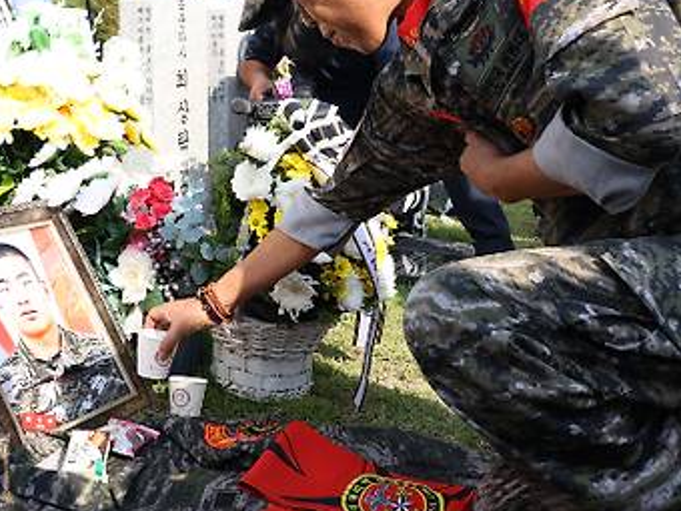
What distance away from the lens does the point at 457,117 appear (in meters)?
2.20

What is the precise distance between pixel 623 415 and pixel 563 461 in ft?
0.44

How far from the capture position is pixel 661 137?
1.77 metres

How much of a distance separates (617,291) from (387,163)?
71 cm

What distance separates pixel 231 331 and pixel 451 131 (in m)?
1.27

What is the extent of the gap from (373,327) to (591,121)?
6.15 ft

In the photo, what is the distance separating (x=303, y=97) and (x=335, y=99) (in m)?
0.63

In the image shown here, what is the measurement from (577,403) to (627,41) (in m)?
0.63

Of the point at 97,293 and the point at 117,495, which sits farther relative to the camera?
the point at 97,293

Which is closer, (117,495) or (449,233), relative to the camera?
(117,495)

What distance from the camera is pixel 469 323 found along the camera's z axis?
195 centimetres

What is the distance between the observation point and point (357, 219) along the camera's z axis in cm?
262

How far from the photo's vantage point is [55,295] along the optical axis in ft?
10.1

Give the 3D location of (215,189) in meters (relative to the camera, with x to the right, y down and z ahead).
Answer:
(-0.42, -0.22, 3.61)

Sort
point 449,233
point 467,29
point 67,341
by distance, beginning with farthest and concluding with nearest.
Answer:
point 449,233, point 67,341, point 467,29

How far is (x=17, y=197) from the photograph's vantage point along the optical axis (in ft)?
10.3

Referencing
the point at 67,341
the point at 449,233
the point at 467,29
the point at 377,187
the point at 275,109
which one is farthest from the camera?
the point at 449,233

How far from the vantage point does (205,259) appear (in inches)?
138

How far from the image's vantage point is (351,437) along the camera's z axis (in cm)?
302

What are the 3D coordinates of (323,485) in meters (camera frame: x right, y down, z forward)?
(-0.04, 0.56, 2.66)

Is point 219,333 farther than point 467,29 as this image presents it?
Yes

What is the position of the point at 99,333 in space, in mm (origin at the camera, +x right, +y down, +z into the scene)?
(-709, 230, 3126)

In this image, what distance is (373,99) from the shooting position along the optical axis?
7.99 feet
